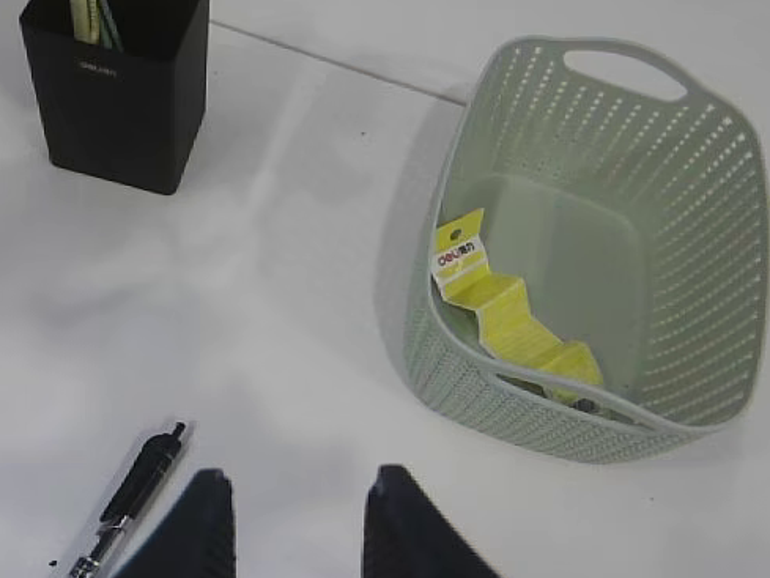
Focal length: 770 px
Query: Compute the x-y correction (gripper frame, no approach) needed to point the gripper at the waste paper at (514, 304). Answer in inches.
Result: To center the waste paper at (514, 304) on the tool axis, the gripper moves 4.9 in to the right and 3.6 in down.
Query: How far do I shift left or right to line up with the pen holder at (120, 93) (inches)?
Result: Maybe 3.2 in to the left.
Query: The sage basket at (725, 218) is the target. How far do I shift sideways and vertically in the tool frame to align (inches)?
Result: Shift 9.2 in to the right and 1.7 in down.
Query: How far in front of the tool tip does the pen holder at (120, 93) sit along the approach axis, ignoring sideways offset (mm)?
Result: 299 mm from the fingertips.
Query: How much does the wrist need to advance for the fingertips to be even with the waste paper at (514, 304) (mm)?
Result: Approx. 291 mm.
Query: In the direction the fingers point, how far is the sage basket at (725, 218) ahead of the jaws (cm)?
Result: Approximately 29.4 cm.
